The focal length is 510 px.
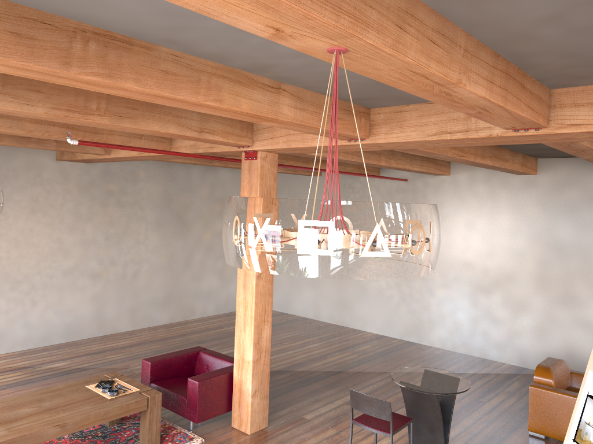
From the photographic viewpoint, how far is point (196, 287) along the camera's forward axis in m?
10.8

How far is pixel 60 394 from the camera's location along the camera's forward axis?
506 cm

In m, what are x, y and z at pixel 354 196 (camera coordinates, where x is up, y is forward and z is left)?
(0.03, 10.56, -1.20)

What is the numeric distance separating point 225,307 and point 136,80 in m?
9.24

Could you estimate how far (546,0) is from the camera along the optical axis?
6.75ft

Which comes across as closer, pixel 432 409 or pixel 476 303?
pixel 432 409

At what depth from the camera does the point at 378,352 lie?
8845mm

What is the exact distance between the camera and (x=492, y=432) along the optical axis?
19.1 ft

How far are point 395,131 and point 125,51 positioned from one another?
2401 mm

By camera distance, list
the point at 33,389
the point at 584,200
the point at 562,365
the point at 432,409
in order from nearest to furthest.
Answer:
the point at 432,409 < the point at 562,365 < the point at 33,389 < the point at 584,200

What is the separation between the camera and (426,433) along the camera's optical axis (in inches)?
188

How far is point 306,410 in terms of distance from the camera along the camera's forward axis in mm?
6252

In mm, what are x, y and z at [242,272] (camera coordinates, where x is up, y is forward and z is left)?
(-817, 5681, 593)

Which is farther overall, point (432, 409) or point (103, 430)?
point (103, 430)

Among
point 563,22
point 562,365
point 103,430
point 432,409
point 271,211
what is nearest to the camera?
point 271,211

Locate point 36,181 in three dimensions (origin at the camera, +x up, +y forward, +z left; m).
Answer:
(0.27, 8.31, 4.21)

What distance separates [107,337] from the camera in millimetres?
9111

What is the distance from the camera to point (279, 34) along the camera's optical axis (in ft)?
5.88

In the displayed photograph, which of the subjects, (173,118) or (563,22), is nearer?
(563,22)

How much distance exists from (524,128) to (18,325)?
7948 mm

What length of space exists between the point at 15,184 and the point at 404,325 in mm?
7185

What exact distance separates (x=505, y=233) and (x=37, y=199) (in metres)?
7.71

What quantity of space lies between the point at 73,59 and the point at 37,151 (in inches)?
259
